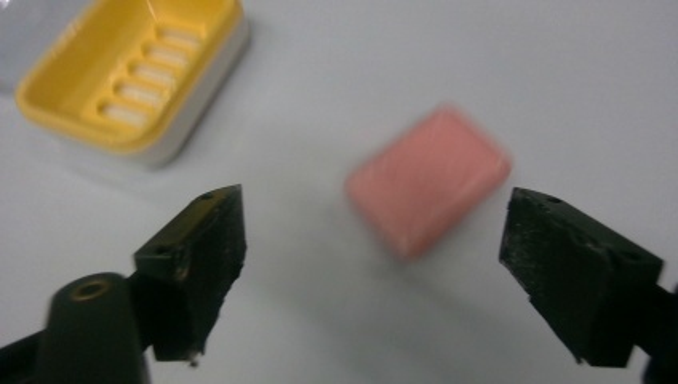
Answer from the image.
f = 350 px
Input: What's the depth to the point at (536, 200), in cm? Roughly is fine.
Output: 9
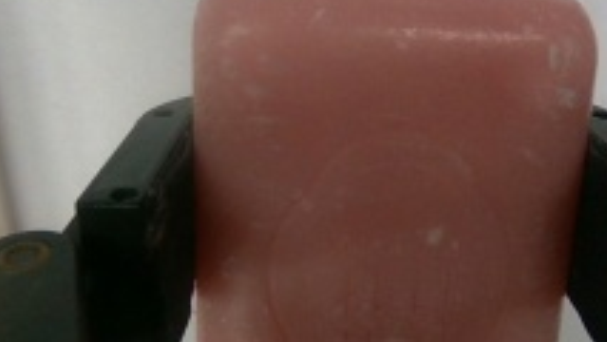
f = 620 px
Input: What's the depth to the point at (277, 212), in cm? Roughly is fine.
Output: 8
